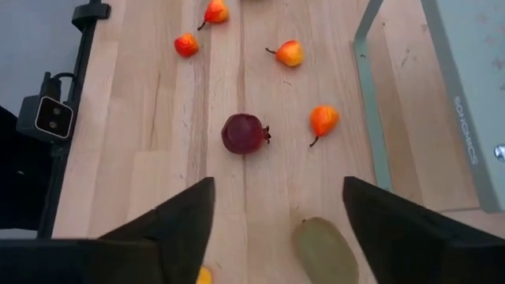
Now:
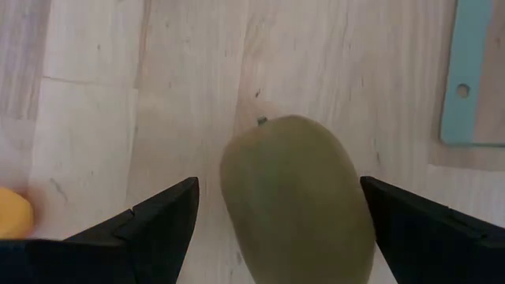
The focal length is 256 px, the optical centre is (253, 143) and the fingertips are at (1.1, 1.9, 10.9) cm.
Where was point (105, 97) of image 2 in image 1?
[234, 220]
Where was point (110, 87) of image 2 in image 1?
[235, 215]
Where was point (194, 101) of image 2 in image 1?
[271, 215]
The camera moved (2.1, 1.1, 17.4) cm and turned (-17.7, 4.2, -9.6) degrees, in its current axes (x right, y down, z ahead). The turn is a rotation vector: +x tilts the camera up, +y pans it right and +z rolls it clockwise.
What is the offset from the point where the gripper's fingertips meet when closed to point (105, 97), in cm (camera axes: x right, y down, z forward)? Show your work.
Same point in image 1: (234, 220)
Lens distortion: small
Corrected for the turn = (234, 220) rotated by (17.7, -4.2, 9.6) degrees = (210, 134)
Shift in x = 210 - 105 = 105 px
Pixels from centre = 210 - 253 = -43 px
Depth = (focal length * move right - pixels from centre * move ahead) / shift = (256 * 2.1 - (-43) * 17.4) / 105 = (537.6 - (-748.2)) / 105 = 1285.8 / 105 = 12.2 cm
Right of the camera = (x - centre x) * depth / focal length = (105 - 253) * 12.2 / 256 = -7.1 cm
Down from the camera = (y - centre y) * depth / focal length = (97 - 143) * 12.2 / 256 = -2.2 cm
From the fingertips = (right, down, depth) - fingertips = (-7.1, -2.2, 12.2) - (1.1, 1.9, 10.9) = (-8.2, -4.1, 1.3) cm
Between the fingers? no
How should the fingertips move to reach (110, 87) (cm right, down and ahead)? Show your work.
Same point in image 1: (235, 215)
Lens distortion: small
Corrected for the turn = (235, 215) rotated by (17.7, -4.2, 9.6) degrees = (212, 129)
Shift in x = 212 - 110 = 102 px
Pixels from centre = 212 - 253 = -41 px
Depth = (focal length * move right - pixels from centre * move ahead) / shift = (256 * 2.1 - (-41) * 17.4) / 102 = (537.6 - (-713.4)) / 102 = 1251 / 102 = 12.3 cm
Right of the camera = (x - centre x) * depth / focal length = (110 - 253) * 12.3 / 256 = -6.9 cm
Down from the camera = (y - centre y) * depth / focal length = (87 - 143) * 12.3 / 256 = -2.7 cm
From the fingertips = (right, down, depth) - fingertips = (-6.9, -2.7, 12.3) - (1.1, 1.9, 10.9) = (-8.0, -4.6, 1.4) cm
Between the fingers? no
